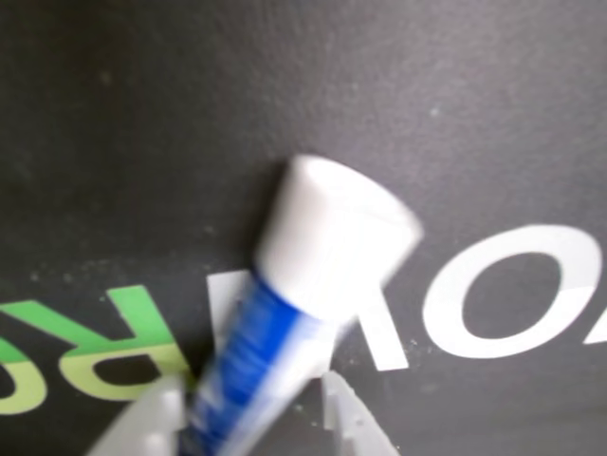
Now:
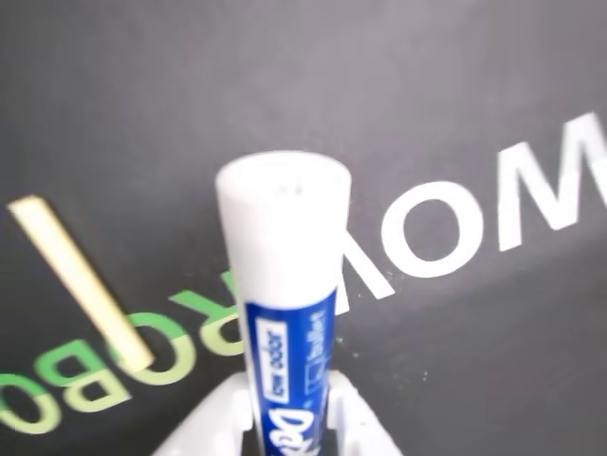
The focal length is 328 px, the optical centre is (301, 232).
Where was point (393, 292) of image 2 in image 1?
[406, 366]
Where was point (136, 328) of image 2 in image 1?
out of view
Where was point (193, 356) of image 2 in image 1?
[44, 390]
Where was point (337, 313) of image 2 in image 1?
[307, 376]
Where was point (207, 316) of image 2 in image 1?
[72, 345]
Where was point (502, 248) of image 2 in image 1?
[588, 340]
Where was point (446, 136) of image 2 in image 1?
out of view
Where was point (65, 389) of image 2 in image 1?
out of view
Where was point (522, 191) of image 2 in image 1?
out of view
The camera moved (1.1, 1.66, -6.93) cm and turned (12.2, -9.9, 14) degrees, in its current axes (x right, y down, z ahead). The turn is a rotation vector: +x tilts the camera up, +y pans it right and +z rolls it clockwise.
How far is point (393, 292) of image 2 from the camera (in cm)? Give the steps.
Same point in image 1: (406, 366)
Lens distortion: small
Corrected for the turn = (406, 366) rotated by (-12.2, 9.9, -14) degrees = (536, 428)
Shift in x = 536 - 393 = 143 px
Pixels from centre = 536 - 301 = 235 px
Depth = (focal length * move right - pixels from centre * move ahead) / shift = (328 * 1.1 - 235 * (-6.93)) / 143 = (360.8 - (-1628.55)) / 143 = 1989.35 / 143 = 13.9 cm
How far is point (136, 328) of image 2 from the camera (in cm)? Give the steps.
Same point in image 1: out of view, so can't triangulate
Depth ≈ 14.7 cm
